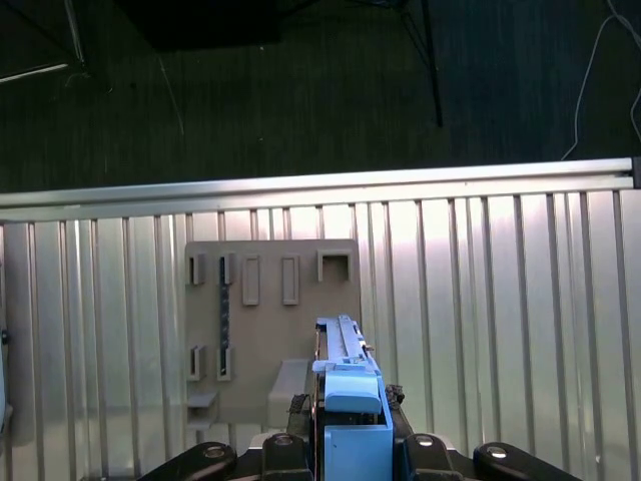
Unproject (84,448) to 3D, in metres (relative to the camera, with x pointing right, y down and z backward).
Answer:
(-0.288, 0.247, -0.477)

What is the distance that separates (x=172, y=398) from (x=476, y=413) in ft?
1.198

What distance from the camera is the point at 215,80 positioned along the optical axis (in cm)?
132.5

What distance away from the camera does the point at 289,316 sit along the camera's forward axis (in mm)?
466

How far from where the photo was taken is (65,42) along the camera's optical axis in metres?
1.320

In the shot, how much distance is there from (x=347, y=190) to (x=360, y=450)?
383 millimetres

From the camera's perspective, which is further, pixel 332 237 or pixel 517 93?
pixel 517 93

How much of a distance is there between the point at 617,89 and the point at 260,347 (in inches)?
58.95

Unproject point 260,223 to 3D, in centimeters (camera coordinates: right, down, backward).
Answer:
(-7.2, -2.6, -47.8)

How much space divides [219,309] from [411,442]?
0.386 meters

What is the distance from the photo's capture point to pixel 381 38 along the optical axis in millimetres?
1318

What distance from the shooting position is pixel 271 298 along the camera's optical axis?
1.529 feet

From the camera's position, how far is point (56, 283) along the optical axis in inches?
18.96

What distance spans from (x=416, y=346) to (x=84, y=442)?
0.419 metres

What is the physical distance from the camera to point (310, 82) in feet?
4.324

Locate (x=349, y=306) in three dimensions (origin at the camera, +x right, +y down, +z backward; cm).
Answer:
(3.4, 7.2, -47.0)

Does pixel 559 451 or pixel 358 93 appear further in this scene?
pixel 358 93

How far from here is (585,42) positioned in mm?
1316

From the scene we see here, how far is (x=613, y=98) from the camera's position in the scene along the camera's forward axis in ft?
4.285

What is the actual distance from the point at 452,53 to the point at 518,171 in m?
1.029
